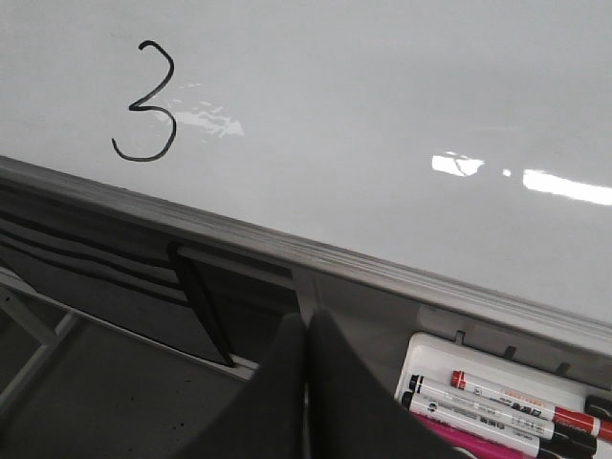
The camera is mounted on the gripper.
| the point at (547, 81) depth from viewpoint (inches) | 9.9 |
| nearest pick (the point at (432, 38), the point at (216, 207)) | point at (432, 38) |
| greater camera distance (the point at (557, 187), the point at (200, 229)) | point at (200, 229) |
